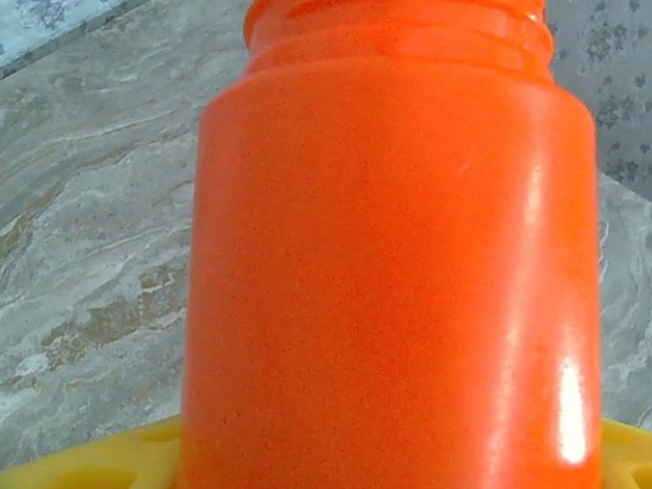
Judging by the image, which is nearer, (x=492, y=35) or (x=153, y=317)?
(x=492, y=35)

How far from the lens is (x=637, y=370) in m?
0.460

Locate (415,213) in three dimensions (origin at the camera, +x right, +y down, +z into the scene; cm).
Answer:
(0.9, -0.3, 5.3)

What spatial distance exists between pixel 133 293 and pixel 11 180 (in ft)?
0.417

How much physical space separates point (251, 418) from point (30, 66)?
0.513 metres

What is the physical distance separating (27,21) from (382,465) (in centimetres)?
52.8

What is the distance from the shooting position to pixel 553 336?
2.21 inches

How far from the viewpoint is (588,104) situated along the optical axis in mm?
633

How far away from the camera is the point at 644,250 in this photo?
550mm

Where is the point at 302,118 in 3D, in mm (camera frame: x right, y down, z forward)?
(-2, -13, 56)

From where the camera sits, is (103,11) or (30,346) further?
(103,11)

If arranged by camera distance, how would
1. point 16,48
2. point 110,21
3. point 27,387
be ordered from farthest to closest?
1. point 110,21
2. point 16,48
3. point 27,387

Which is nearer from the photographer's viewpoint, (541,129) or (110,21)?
(541,129)

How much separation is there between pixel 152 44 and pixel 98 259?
0.240 metres

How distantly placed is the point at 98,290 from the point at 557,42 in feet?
1.773

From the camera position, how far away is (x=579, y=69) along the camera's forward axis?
0.611m

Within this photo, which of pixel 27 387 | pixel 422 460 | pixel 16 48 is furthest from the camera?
pixel 16 48

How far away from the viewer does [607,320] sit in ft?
1.589

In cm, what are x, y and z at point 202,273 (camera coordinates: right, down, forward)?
(-1.4, 0.3, 6.4)

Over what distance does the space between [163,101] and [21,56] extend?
0.120 meters

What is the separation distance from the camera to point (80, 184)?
1.403 feet

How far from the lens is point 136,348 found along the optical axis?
1.212 ft

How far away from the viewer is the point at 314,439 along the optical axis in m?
0.053
